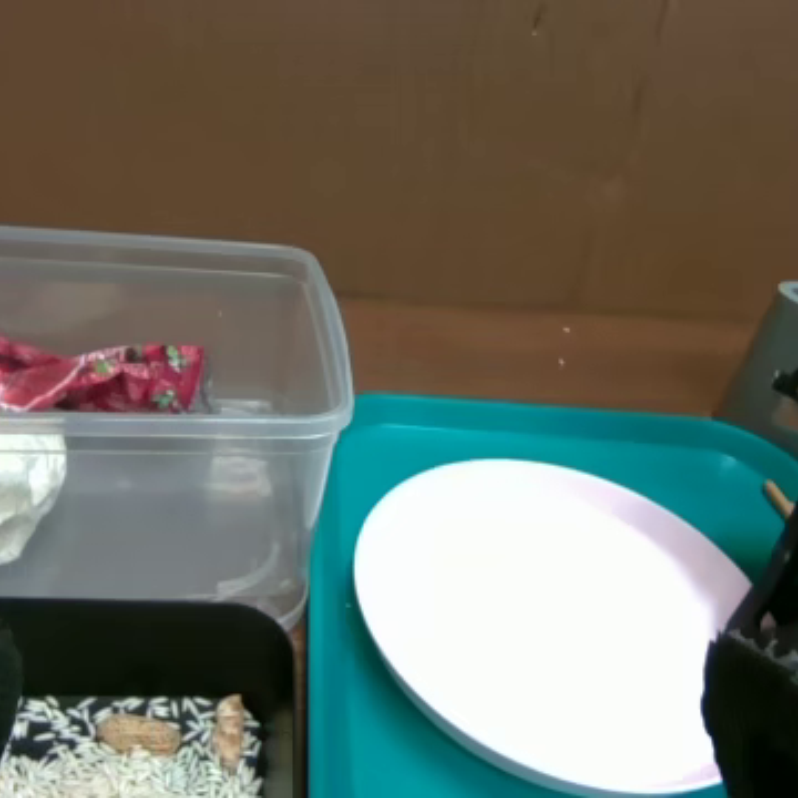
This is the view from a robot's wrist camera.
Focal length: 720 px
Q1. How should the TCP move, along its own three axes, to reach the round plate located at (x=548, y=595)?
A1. Right by 85 millimeters / down by 154 millimeters / forward by 188 millimeters

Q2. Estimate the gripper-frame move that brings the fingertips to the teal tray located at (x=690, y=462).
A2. Right by 208 millimeters / down by 164 millimeters / forward by 324 millimeters

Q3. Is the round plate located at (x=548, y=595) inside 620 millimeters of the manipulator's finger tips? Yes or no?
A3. Yes

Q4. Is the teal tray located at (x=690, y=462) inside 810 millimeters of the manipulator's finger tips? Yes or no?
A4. Yes

